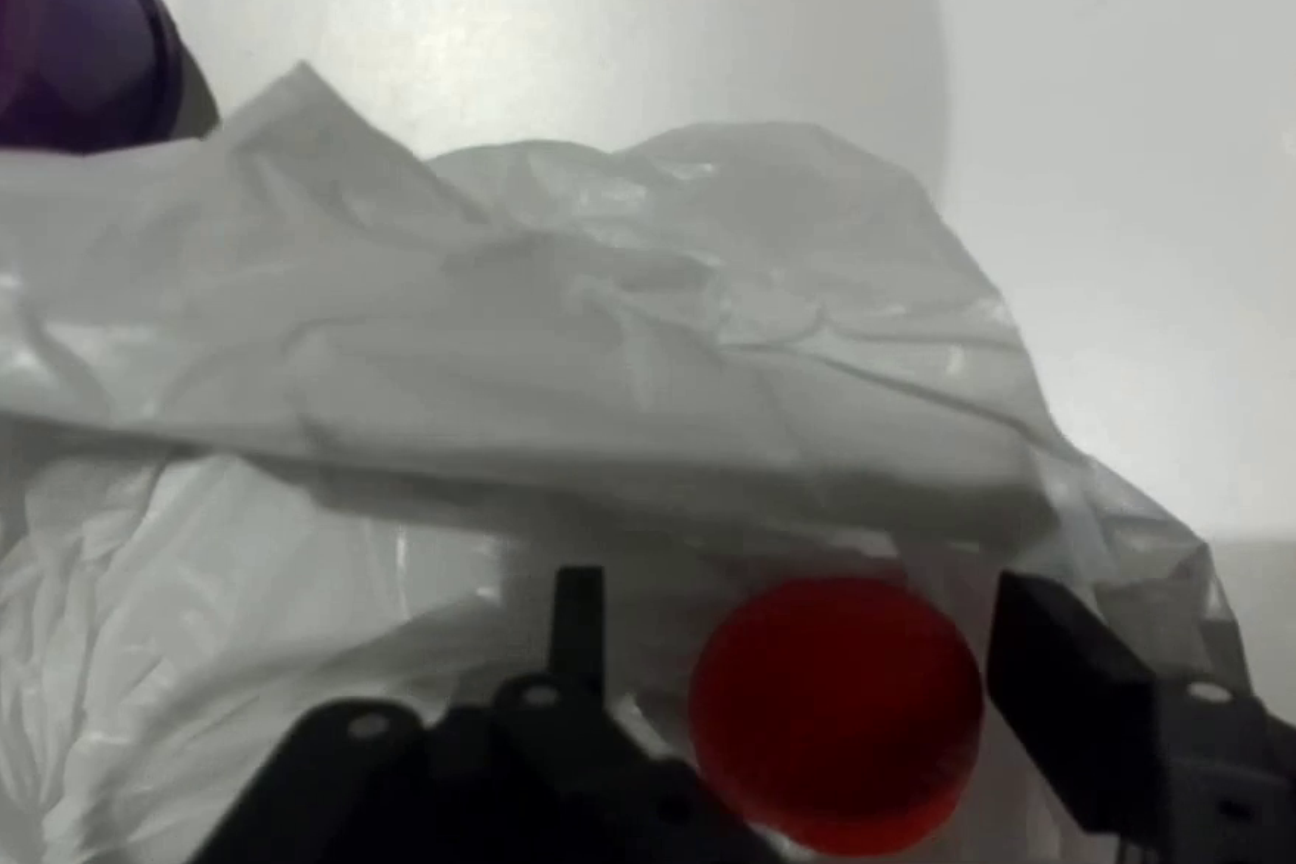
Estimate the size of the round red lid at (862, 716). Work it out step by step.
Physical size ≈ 4.5 cm
Opposite edges: (687, 716), (984, 716)
Size in pixels = 984 - 687 = 297 px
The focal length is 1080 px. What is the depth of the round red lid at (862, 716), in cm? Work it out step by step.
Depth = focal length · physical size / size in pixels = 1080 · 4.5 / 297 = 16.4 cm
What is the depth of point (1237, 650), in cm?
19.3
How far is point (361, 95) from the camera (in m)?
0.184
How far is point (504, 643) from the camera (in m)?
0.190
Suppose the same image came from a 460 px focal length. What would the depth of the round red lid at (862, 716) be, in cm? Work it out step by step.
Depth = focal length · physical size / size in pixels = 460 · 4.5 / 297 = 7.0 cm
